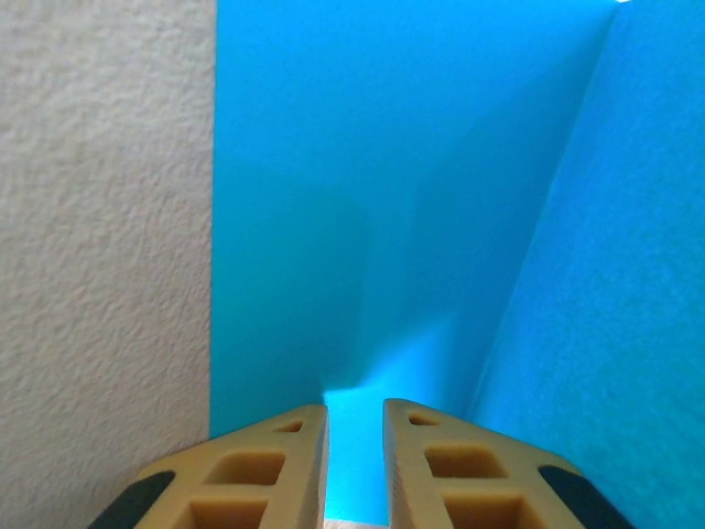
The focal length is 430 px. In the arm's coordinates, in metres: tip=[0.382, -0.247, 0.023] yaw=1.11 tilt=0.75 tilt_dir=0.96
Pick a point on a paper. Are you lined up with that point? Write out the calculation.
Paper: pixel (364, 198)
Spot straight below the gripper: (351, 418)
Offset right in the picture ~ 0.002 m
Offset up in the picture ~ 0.051 m
Picture right, in the arm's axes = (cos(yaw), sin(yaw)) = (cos(1.11), sin(1.11)) = (0.445, 0.896)
Picture up, in the arm's axes = (-sin(yaw), cos(yaw)) = (-0.896, 0.445)
Move = offset right * picture right + offset up * picture up = 0.002 * (0.445, 0.896) + 0.051 * (-0.896, 0.445) = (-0.045, 0.024) m
Target = tip + move = (0.382, -0.247) + (-0.045, 0.024) = (0.337, -0.223) m
Distance to move = sqrt((-0.045)**2 + 0.024**2) = 0.051 m
Lined up (within 0.02 m)? 0.051 >= 0.02, so no
